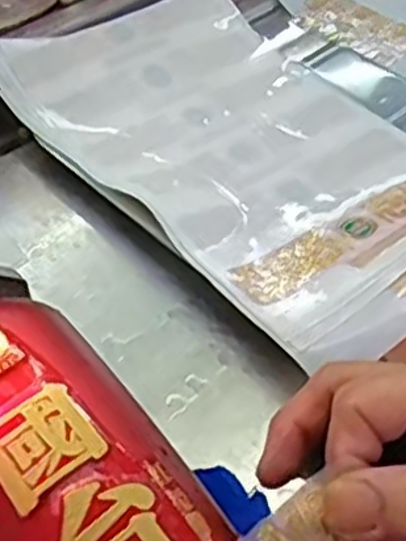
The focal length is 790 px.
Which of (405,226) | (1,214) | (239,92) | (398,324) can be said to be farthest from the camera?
(239,92)

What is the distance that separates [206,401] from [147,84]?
0.252 meters

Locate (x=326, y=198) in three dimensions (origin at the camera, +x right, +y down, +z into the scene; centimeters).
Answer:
(7.4, -4.3, 47.4)

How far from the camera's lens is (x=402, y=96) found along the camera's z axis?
1.812 ft

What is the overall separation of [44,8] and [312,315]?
0.346 metres

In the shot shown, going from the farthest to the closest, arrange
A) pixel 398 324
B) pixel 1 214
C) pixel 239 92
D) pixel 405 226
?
pixel 239 92 → pixel 1 214 → pixel 405 226 → pixel 398 324

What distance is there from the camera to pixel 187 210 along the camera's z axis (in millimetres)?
449

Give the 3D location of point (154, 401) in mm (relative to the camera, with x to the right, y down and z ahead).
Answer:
(-24, 63, 393)

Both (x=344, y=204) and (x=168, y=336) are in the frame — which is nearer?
(x=168, y=336)

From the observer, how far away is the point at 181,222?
0.439 m

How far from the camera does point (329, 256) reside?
1.421ft

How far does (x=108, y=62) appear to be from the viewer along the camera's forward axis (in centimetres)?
55.7

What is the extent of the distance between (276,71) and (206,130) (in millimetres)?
86

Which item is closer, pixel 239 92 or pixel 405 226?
pixel 405 226

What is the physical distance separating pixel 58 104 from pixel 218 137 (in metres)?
0.111

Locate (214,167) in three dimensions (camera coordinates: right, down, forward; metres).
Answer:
(0.007, -0.066, 0.497)

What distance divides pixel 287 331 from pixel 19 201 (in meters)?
0.204

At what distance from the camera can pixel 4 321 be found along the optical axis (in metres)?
0.249

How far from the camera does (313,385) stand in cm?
30.8

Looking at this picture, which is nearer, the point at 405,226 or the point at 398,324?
the point at 398,324

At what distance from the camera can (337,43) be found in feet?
1.958

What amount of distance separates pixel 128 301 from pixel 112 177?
8.0 cm

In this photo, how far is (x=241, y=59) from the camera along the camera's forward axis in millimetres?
576
